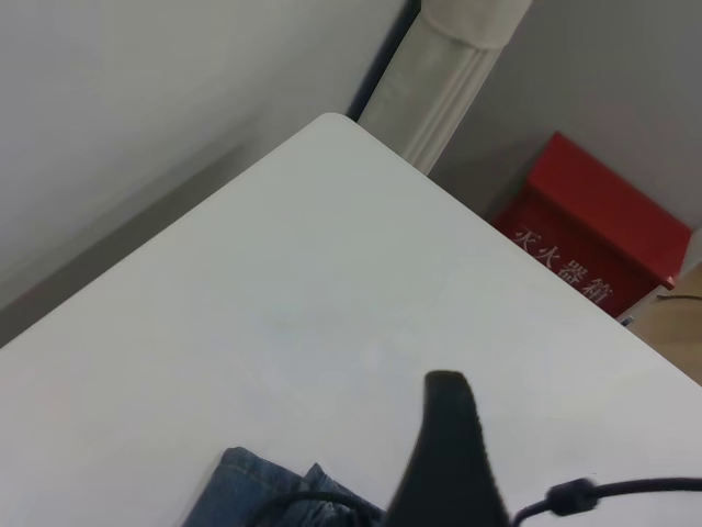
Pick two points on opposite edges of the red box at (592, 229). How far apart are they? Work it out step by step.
Actual size ≈ 36.8 cm
Edges: (525, 180), (670, 287)
Size in pixels = √((670 − 525)² + (287 − 180)²) = 180 px
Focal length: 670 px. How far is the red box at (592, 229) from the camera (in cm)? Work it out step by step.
Depth = focal length × actual size / size in pixels = 670 × 36.8 / 180 = 137.0 cm
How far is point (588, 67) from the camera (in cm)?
140.5
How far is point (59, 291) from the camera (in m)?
0.661
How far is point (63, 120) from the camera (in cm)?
50.1
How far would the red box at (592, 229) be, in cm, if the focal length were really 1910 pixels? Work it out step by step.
Depth = focal length × actual size / size in pixels = 1910 × 36.8 / 180 = 390.5 cm
